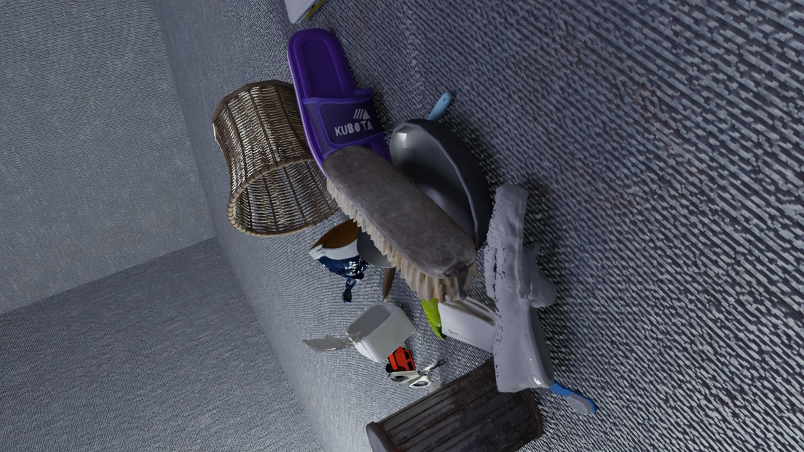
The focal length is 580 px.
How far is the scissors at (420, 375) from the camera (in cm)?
100.9
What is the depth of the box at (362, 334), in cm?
102.7
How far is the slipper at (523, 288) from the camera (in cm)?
61.2
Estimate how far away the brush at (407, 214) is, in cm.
69.0
